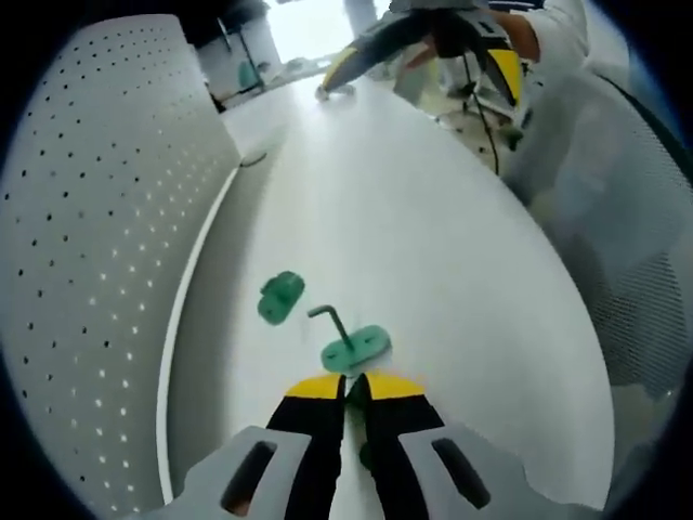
Quick one: the spot at pixel (527, 367) nearer the lens than the spot at pixel (271, 349)?
A: No
B: Yes
B
Which has more distance from the camera: the spot at pixel (530, 195) or the spot at pixel (299, 334)?
A: the spot at pixel (530, 195)
B: the spot at pixel (299, 334)
A
Not the pixel distance, the real one: how far is the spot at pixel (530, 195) from the spot at pixel (271, 349)?
A: 5 cm
B: 16 cm
C: 9 cm
D: 30 cm
D
